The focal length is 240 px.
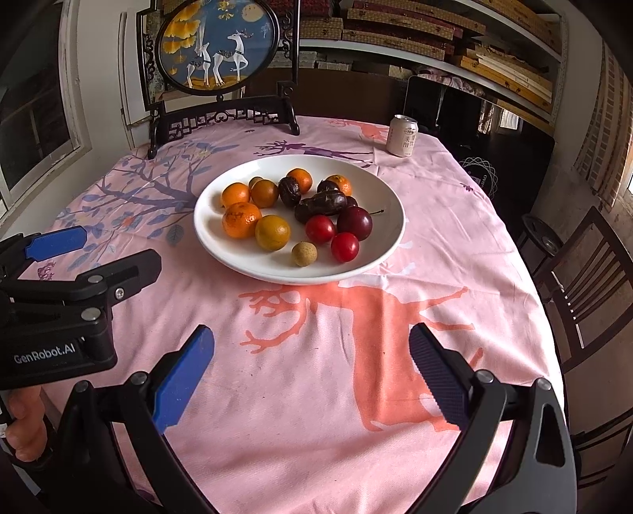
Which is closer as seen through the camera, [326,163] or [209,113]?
[326,163]

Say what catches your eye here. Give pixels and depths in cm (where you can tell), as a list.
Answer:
- pink tablecloth (316, 395): 16.6 cm
- dark fruits (320, 206): 25.8 cm
- white plate (221, 245)

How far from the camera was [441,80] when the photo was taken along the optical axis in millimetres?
869

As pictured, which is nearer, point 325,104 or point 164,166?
point 164,166

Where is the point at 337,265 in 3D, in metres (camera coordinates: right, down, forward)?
(0.024, 0.007, 0.249)

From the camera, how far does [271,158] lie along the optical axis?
35.8cm

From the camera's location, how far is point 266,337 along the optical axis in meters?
0.199

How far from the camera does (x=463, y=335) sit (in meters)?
0.195

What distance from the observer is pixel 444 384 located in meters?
0.074

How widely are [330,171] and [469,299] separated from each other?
0.270 meters

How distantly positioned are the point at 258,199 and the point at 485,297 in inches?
11.92

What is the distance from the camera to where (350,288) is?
239mm

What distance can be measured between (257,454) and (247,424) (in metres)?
0.026

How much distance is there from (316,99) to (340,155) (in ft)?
2.804

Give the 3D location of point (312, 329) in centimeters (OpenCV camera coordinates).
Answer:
(-0.1, 6.2, 20.7)

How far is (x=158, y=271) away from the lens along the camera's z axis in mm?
112

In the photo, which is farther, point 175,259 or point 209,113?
point 209,113

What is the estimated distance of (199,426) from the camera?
137 millimetres
